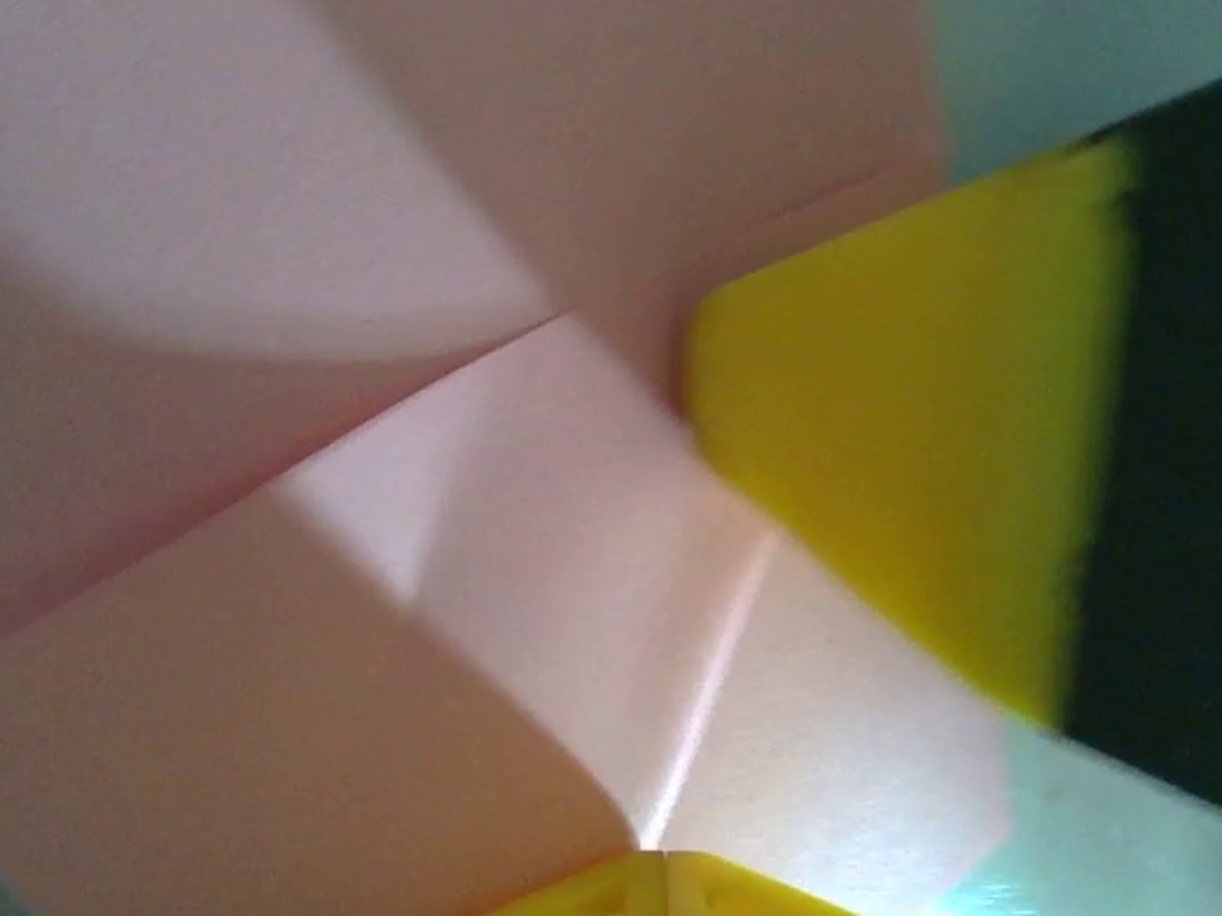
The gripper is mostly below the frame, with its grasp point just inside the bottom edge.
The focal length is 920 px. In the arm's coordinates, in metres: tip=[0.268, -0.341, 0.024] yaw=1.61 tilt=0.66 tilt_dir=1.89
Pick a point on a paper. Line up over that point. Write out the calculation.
Paper: pixel (370, 583)
Spot straight below the gripper: (644, 883)
Gap right in the picture ≈ -0.025 m
Gap up in the picture ≈ 0.039 m
Picture right, in the arm's axes = (cos(yaw), sin(yaw)) = (cos(1.61), sin(1.61)) = (-0.039, 0.999)
Picture up, in the arm's axes = (-sin(yaw), cos(yaw)) = (-0.999, -0.039)
Move = gap right × picture right + gap up × picture up = -0.025 × (-0.039, 0.999) + 0.039 × (-0.999, -0.039) = (-0.038, -0.026) m
New position = tip + move = (0.268, -0.341) + (-0.038, -0.026) = (0.230, -0.367) m
Length of the move = √((-0.038)² + (-0.026)²) = 0.046 m
Lined up to begin with (within 0.02 m)? 0.046 ≥ 0.02, so no
